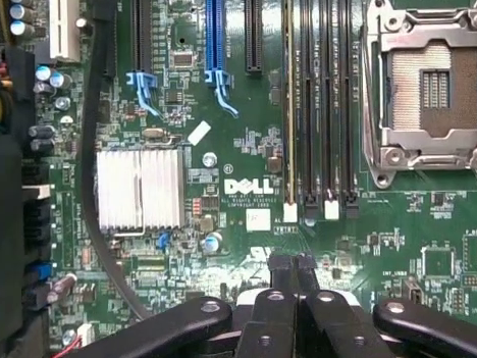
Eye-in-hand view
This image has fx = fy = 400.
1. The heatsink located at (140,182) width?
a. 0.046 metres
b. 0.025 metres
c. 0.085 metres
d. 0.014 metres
a
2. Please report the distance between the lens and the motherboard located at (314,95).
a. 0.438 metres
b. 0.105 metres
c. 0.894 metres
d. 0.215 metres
d
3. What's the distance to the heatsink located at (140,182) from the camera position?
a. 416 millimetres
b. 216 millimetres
b
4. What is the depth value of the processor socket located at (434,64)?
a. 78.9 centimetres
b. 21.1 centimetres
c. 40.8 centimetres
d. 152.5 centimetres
b
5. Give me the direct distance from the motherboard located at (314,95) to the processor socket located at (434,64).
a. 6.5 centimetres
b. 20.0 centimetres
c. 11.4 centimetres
a
